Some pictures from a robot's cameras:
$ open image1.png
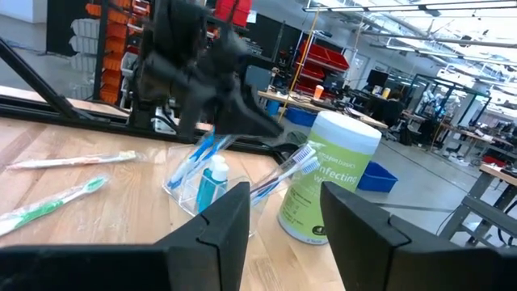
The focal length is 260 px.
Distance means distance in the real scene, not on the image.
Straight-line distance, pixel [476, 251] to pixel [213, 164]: 39 centimeters.
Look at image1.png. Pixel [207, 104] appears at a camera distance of 31 centimeters.
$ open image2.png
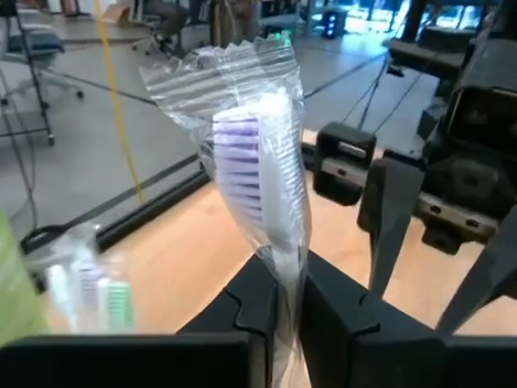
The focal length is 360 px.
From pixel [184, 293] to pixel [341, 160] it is 27 centimeters.
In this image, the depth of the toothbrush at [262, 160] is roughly 9 centimeters.
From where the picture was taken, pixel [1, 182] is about 215 centimeters away.
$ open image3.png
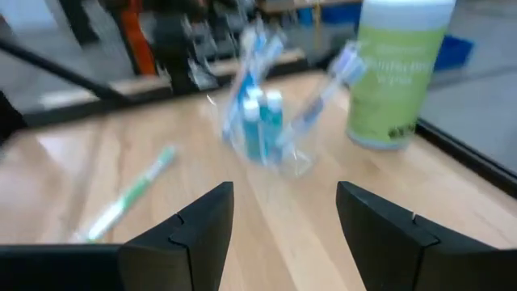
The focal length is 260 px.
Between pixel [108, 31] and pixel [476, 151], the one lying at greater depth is pixel [108, 31].
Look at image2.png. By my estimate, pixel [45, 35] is 307 centimeters from the camera.
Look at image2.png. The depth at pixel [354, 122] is 327 centimeters.
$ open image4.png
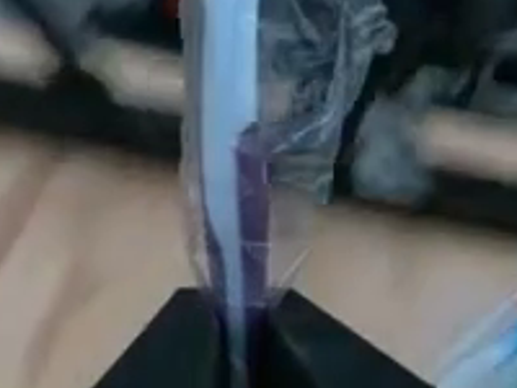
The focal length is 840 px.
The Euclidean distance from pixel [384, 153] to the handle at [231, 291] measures 52 centimeters.
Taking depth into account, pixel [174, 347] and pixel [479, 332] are 35 centimeters apart.
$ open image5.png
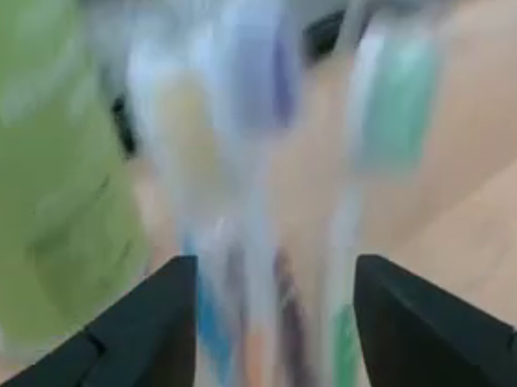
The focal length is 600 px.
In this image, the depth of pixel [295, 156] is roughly 37 centimeters.
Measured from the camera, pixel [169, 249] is 32 centimeters away.
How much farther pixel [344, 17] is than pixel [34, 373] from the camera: 39 centimeters.
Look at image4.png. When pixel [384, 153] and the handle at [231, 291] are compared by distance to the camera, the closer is the handle at [231, 291].
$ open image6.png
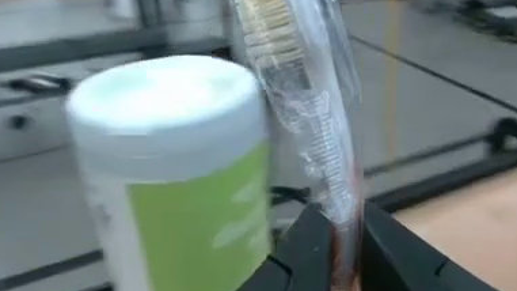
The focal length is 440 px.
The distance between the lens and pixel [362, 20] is 483 centimeters.
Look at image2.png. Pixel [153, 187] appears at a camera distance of 223 centimeters.
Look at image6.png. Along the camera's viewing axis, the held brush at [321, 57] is 9 centimeters out.
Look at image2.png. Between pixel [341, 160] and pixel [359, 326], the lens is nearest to pixel [359, 326].
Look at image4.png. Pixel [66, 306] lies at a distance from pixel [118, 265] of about 5 centimeters.
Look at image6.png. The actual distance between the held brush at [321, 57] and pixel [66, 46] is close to 265 centimeters.
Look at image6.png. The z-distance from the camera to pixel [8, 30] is 298 centimeters.
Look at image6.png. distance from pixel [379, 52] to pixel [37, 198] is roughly 290 centimeters
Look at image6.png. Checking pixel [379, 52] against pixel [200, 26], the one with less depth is pixel [200, 26].
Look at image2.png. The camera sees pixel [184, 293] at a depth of 42 centimeters.
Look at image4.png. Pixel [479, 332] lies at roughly 41 centimeters from the camera.
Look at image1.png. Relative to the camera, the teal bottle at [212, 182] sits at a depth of 40 centimeters.
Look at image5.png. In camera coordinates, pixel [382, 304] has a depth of 9 centimeters.
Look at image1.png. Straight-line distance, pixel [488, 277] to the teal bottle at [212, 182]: 38 centimeters.
